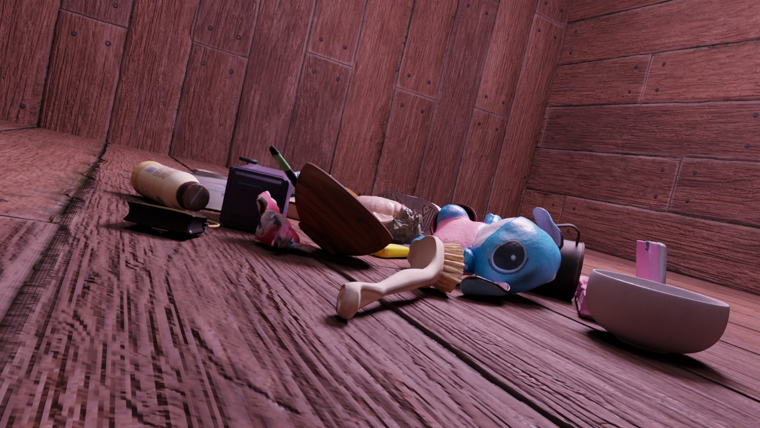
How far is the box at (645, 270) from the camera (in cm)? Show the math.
Edge pixels: (575, 299), (666, 254)
Physical size parallel to the image plane ≈ 14.1 cm
Apparent size = sqrt((666 - 575)^2 + (299 - 254)^2) = 102 px
Focal length ≈ 540 px
Depth = focal length * physical size / apparent size = 540 * 14.1 / 102 = 74.6 cm
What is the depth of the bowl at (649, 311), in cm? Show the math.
Edge pixels: (586, 297), (724, 332)
Physical size parallel to the image plane ≈ 14.9 cm
Apparent size = sqrt((724 - 586)^2 + (332 - 297)^2) = 142 px
Depth = focal length * physical size / apparent size = 540 * 14.9 / 142 = 56.7 cm
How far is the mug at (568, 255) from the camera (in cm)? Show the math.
Edge pixels: (577, 227), (553, 297)
Physical size parallel to the image plane ≈ 10.9 cm
Apparent size = sqrt((577 - 553)^2 + (297 - 227)^2) = 74 px
Depth = focal length * physical size / apparent size = 540 * 10.9 / 74 = 79.5 cm
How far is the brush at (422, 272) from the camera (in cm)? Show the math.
Edge pixels: (339, 291), (464, 258)
Physical size parallel to the image plane ≈ 12.4 cm
Apparent size = sqrt((464 - 339)^2 + (291 - 258)^2) = 129 px
Depth = focal length * physical size / apparent size = 540 * 12.4 / 129 = 51.9 cm
